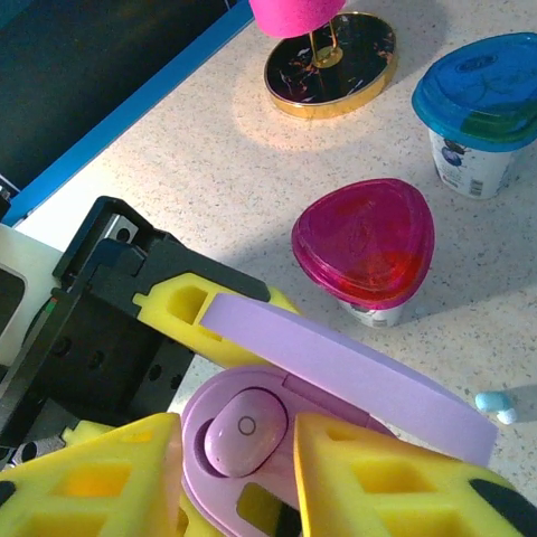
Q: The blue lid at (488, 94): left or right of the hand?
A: right
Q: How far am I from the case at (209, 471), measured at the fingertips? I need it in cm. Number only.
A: 1.6
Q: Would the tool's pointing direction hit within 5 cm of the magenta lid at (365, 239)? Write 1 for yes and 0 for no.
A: 0
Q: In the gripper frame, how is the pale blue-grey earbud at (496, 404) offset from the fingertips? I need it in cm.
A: right by 18.4; down by 14.7; forward by 16.7
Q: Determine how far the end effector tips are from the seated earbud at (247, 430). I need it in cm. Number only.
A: 0.6
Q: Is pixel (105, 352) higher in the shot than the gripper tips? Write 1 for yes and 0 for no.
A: 1
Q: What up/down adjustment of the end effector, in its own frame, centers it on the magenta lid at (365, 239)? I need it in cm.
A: down by 3.9
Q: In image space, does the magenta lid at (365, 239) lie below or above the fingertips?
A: above
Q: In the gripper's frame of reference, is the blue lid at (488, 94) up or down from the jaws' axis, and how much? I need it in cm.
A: up by 4.9
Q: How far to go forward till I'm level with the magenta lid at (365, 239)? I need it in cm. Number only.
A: 20.9
